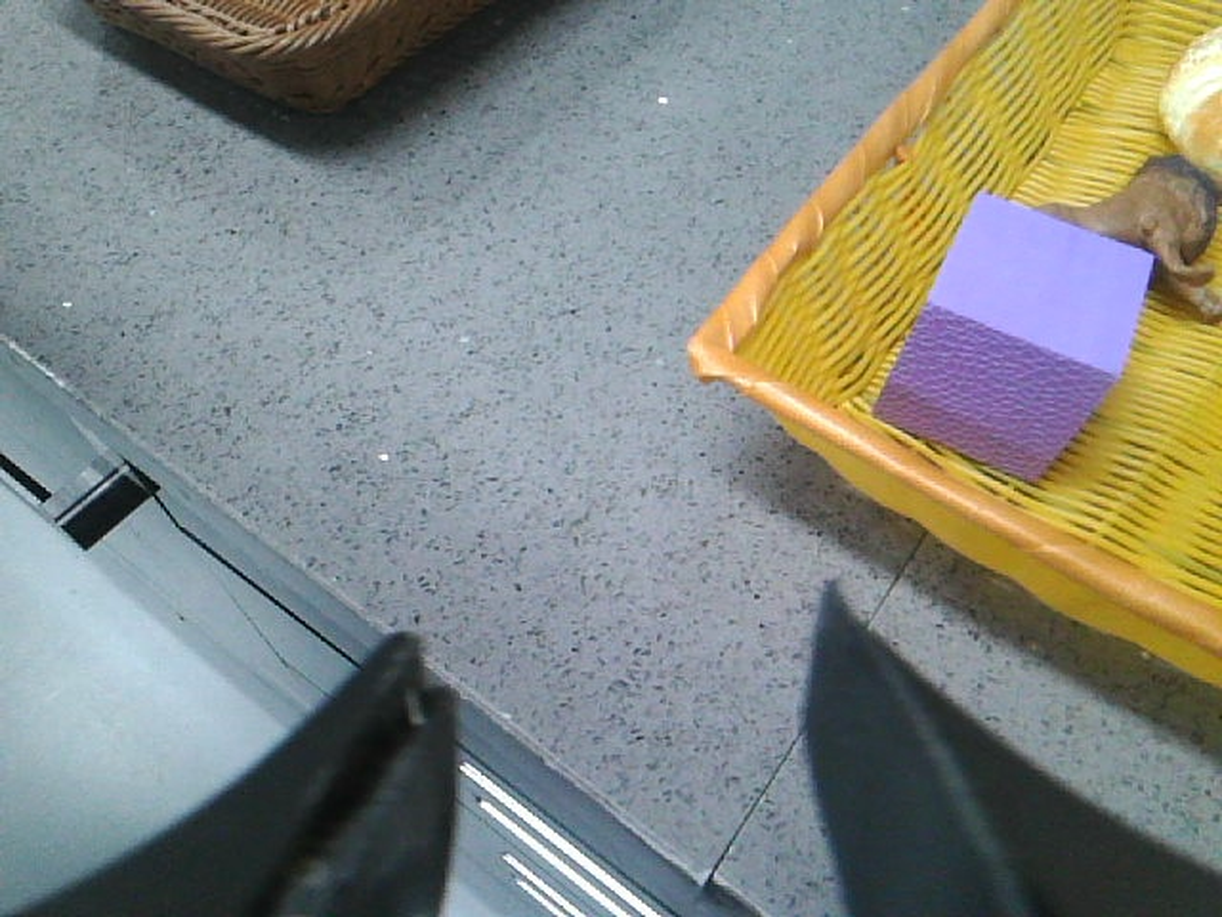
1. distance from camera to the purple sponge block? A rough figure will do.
28cm or so.
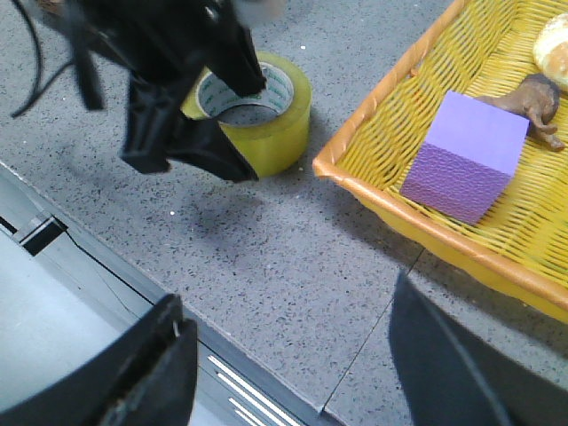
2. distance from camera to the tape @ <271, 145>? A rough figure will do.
34cm or so.
